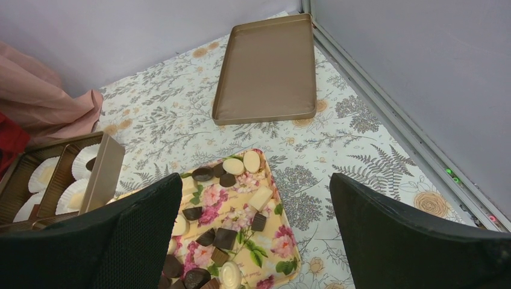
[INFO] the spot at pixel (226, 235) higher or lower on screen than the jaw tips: lower
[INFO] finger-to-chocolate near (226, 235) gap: 245 mm
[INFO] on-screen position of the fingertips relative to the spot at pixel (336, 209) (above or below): above
